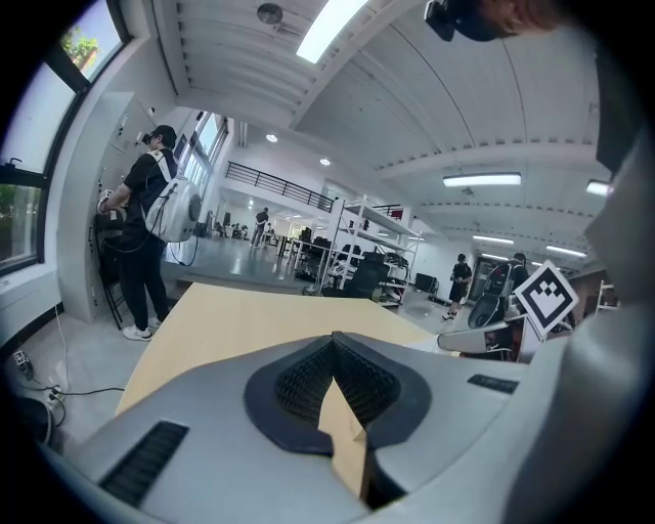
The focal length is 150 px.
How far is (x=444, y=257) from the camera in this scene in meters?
4.708

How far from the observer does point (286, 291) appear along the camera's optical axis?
2.262 m

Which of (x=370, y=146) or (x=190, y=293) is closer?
(x=190, y=293)

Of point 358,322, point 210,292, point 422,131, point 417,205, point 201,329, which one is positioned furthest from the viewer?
point 417,205

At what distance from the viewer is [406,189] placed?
320.2 cm

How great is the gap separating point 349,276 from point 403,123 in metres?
2.294

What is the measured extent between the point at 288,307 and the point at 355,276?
1662mm

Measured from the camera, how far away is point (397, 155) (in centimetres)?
215.1

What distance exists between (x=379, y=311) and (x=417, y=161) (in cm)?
255.6

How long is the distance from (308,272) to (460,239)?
17.100 feet

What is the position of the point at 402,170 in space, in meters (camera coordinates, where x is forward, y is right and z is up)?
(2.345, 1.287, 1.582)

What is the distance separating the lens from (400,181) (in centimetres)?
293.9

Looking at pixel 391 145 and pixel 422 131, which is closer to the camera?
pixel 422 131

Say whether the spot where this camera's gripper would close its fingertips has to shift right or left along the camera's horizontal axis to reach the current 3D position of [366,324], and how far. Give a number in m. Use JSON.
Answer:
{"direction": "right", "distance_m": 0.152}

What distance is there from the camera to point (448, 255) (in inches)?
182.37

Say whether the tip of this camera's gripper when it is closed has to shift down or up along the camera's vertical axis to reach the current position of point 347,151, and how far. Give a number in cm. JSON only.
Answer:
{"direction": "up", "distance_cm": 198.2}

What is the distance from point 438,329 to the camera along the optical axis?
2.568 meters

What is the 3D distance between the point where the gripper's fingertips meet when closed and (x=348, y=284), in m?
2.135

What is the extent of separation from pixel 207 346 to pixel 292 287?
2.179 meters

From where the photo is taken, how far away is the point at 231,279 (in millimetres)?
1930

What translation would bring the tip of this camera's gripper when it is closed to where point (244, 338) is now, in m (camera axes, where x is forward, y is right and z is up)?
(0.230, -0.224, -0.145)

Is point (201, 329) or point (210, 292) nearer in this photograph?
point (201, 329)

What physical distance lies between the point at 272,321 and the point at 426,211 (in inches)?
177.04

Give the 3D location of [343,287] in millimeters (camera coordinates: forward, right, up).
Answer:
(2414, 223, -422)

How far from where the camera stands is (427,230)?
4919mm

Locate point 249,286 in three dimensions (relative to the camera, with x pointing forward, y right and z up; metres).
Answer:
(1.988, -1.106, -0.355)

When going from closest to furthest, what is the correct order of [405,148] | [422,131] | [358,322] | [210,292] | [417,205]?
1. [210,292]
2. [358,322]
3. [422,131]
4. [405,148]
5. [417,205]
